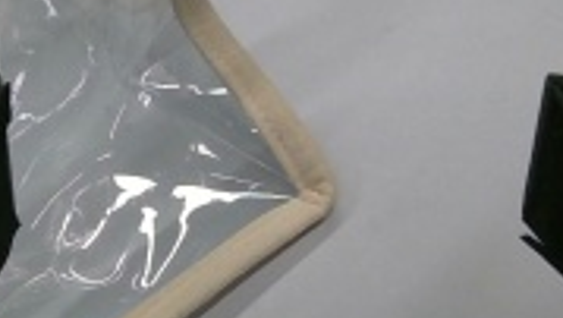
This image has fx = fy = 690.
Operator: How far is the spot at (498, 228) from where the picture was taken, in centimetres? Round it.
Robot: roughly 18 centimetres
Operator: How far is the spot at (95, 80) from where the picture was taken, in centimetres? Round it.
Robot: roughly 25 centimetres
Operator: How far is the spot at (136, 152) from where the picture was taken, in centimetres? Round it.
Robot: roughly 22 centimetres
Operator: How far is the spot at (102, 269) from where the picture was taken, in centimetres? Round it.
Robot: roughly 19 centimetres
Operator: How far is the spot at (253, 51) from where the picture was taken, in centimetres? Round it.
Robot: roughly 25 centimetres
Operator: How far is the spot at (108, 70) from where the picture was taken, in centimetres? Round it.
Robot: roughly 25 centimetres
